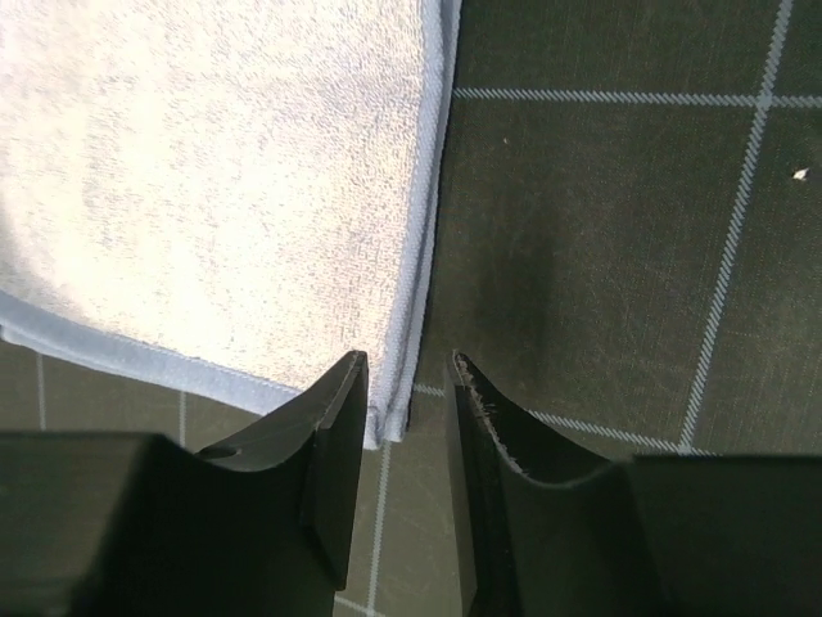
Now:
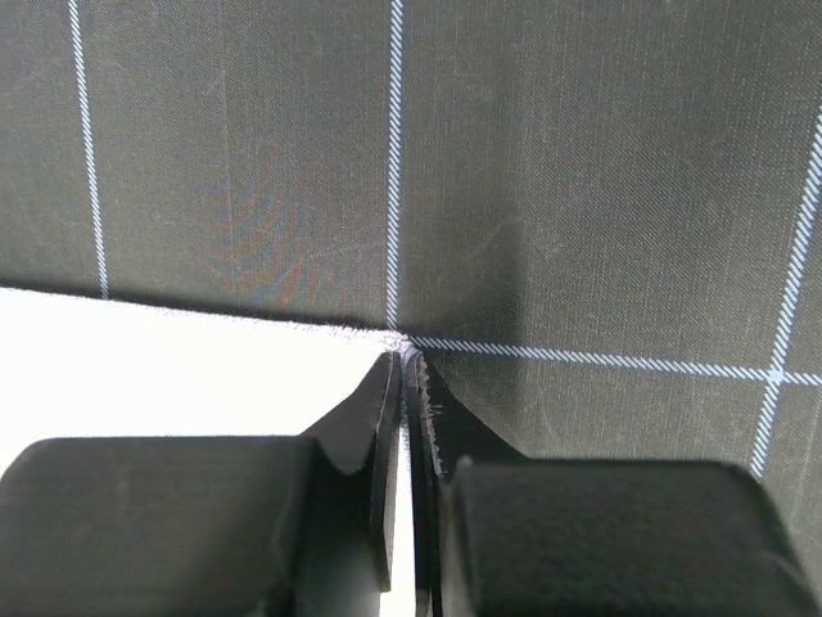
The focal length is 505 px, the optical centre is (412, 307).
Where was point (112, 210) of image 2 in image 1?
out of view
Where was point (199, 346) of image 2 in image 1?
out of view
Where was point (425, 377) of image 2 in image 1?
on the gripper
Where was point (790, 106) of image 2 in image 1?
out of view
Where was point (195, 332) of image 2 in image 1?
out of view
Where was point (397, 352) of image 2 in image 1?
moved
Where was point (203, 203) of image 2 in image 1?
out of view
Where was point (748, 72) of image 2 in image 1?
out of view
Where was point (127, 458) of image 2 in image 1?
on the gripper
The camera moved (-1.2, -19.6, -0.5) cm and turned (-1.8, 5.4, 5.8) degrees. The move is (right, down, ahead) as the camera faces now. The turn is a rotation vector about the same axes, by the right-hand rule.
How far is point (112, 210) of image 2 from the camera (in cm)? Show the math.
Same point in image 1: out of view, so can't triangulate
Estimated depth: about 17.2 cm
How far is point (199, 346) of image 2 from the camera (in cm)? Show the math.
Same point in image 1: out of view, so can't triangulate
Estimated depth: about 16.9 cm
